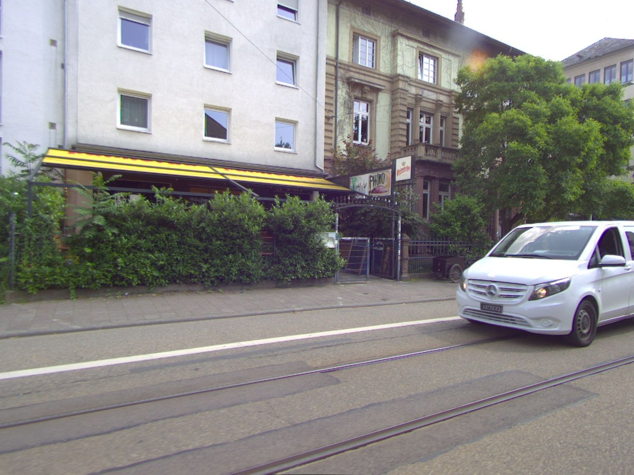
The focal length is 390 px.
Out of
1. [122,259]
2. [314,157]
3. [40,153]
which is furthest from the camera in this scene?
[314,157]

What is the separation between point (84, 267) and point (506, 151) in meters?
14.4

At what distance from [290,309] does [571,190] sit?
13643 mm

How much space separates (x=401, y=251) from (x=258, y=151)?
7.63 m

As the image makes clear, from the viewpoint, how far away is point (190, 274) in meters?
10.0

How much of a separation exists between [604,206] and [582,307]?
49.3ft

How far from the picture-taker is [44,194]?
30.5ft

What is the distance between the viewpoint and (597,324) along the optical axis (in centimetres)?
620

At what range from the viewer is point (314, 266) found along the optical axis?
1166cm

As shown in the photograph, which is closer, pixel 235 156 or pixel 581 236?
pixel 581 236

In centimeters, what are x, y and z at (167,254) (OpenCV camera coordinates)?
(-371, 42, 965)

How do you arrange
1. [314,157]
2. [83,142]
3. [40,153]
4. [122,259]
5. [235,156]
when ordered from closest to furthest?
[122,259] → [40,153] → [83,142] → [235,156] → [314,157]

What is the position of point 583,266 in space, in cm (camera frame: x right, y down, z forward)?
(411, 43, 610)

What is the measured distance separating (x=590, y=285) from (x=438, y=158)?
15.3 m

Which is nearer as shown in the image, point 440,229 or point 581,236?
point 581,236

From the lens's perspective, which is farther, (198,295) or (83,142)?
(83,142)

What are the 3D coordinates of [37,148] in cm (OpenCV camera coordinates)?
(-934, -287, 1292)

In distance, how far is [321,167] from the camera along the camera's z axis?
18.8m

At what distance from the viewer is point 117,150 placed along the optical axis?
13.7m

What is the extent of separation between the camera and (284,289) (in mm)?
10464

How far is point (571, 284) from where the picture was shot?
603 centimetres

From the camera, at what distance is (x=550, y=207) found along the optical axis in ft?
63.3

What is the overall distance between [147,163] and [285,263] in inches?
219
